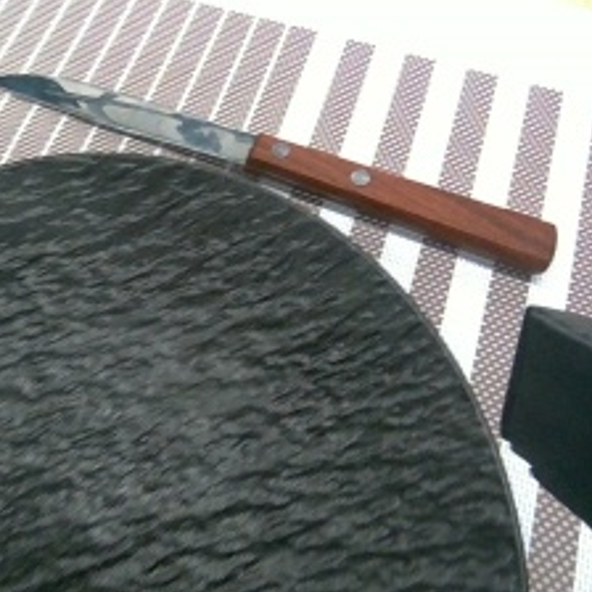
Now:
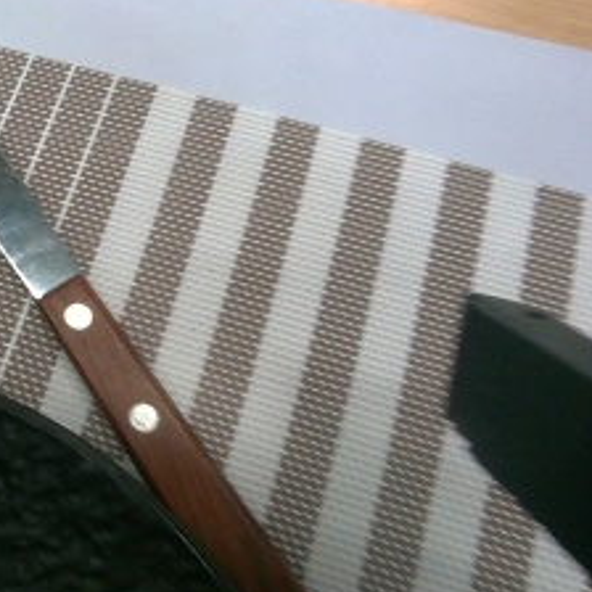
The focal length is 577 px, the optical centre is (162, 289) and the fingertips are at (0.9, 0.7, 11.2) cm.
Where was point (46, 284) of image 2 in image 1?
[246, 144]
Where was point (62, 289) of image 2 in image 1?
[260, 143]
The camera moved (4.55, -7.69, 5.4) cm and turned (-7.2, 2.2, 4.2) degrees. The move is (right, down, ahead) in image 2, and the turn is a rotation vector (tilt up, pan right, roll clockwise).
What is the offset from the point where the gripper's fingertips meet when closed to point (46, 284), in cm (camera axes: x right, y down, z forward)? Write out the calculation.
Match in image 1: (246, 144)
Lens distortion: small
Without the rotation = (246, 144) rotated by (7.2, -2.2, -4.2) degrees = (213, 60)
Disparity in y = 60 - 284 = -224 px
Pixels from centre = 60 - 289 = -229 px
Depth = (focal length * move down - pixels from centre * move ahead) / disparity = (577 * (-7.69) - (-229) * 5.4) / (-224) = (-4437.13 - (-1236.6)) / (-224) = -3200.53 / (-224) = 14.3 cm
Right of the camera = (x - centre x) * depth / focal length = (46 - 162) * 14.3 / 577 = -2.9 cm
Down from the camera = (y - centre y) * depth / focal length = (284 - 289) * 14.3 / 577 = -0.1 cm
From the fingertips = (right, down, depth) - fingertips = (-2.9, -0.1, 14.3) - (0.9, 0.7, 11.2) = (-3.8, -0.8, 3.1) cm
Would closing now pinch that exact spot? no
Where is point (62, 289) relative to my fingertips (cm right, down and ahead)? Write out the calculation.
Match in image 1: (260, 143)
Lens distortion: small
Without the rotation = (260, 143) rotated by (7.2, -2.2, -4.2) degrees = (227, 58)
Disparity in y = 58 - 289 = -231 px
Pixels from centre = 58 - 289 = -231 px
Depth = (focal length * move down - pixels from centre * move ahead) / disparity = (577 * (-7.69) - (-231) * 5.4) / (-231) = (-4437.13 - (-1247.4)) / (-231) = -3189.73 / (-231) = 13.8 cm
Right of the camera = (x - centre x) * depth / focal length = (62 - 162) * 13.8 / 577 = -2.4 cm
Down from the camera = (y - centre y) * depth / focal length = (289 - 289) * 13.8 / 577 = 0.0 cm
From the fingertips = (right, down, depth) - fingertips = (-2.4, 0.0, 13.8) - (0.9, 0.7, 11.2) = (-3.3, -0.7, 2.6) cm
Would closing now pinch that exact spot? no
